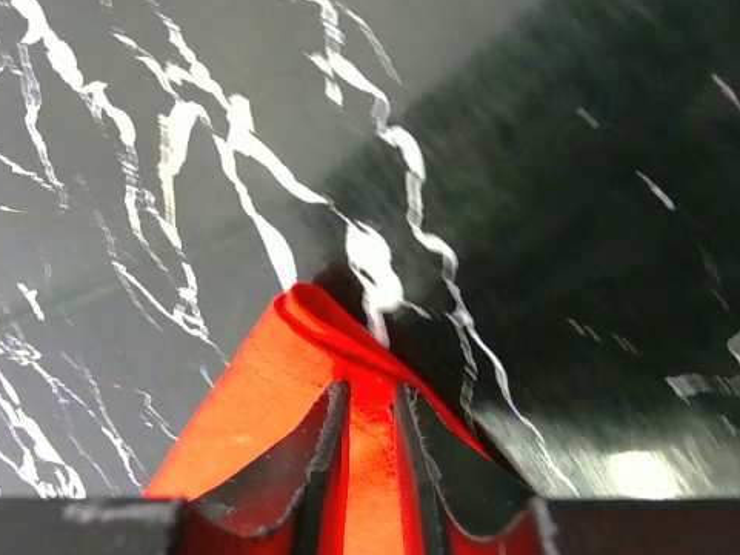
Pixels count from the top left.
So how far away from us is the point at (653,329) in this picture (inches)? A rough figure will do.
4 in
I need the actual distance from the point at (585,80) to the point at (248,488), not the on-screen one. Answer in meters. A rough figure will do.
0.09 m
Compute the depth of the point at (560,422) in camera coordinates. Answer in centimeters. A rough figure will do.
13 cm
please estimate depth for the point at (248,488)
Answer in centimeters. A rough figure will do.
8 cm
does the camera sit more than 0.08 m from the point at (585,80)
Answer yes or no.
yes
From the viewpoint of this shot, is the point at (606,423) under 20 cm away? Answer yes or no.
yes
